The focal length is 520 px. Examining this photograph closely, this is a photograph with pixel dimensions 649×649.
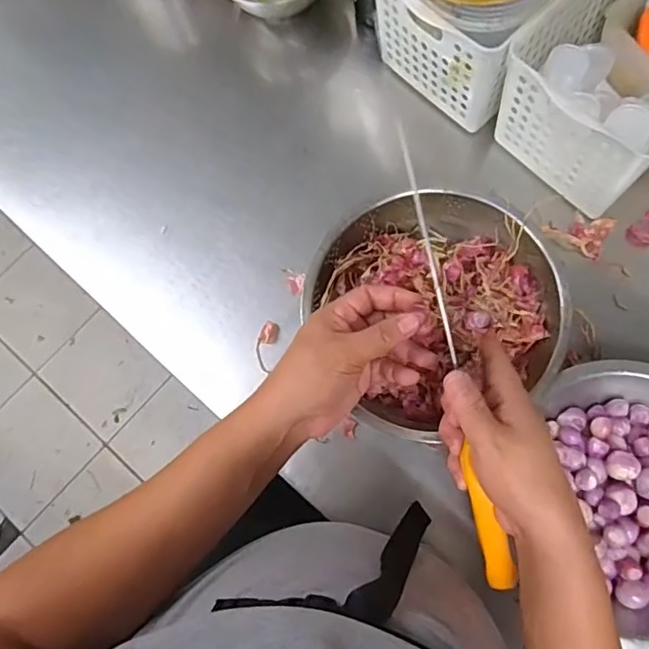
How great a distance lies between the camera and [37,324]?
167.5cm

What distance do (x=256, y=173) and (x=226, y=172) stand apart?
38mm

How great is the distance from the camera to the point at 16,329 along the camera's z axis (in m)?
1.680

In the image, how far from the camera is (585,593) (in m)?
0.311

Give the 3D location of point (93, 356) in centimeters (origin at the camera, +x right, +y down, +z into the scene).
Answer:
(-65.7, 9.7, 159.6)

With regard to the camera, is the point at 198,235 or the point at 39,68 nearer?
the point at 198,235

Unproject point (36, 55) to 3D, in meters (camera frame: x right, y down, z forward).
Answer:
(-0.371, -0.349, 0.753)

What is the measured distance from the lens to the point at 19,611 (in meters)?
0.349

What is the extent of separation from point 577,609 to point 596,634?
20 millimetres

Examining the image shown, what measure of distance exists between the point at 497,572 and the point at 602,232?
1.308 ft

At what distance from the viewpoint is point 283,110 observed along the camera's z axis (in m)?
0.689

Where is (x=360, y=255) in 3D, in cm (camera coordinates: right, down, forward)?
(3.8, -6.8, 52.6)

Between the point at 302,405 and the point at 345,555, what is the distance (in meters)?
0.108

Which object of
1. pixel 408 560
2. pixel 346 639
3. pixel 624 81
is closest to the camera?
pixel 346 639

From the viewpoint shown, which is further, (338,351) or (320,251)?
(320,251)

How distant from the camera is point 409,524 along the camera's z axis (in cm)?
43.9

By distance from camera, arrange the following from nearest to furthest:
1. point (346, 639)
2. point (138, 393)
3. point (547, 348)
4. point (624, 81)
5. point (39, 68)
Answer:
point (346, 639), point (547, 348), point (624, 81), point (39, 68), point (138, 393)

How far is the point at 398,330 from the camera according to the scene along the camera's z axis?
385mm

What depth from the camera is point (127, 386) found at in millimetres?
1563

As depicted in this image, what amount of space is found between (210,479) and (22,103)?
0.599 m

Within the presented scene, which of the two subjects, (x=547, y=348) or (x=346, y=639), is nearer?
(x=346, y=639)

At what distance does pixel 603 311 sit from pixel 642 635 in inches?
13.16

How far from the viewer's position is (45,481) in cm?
153.4
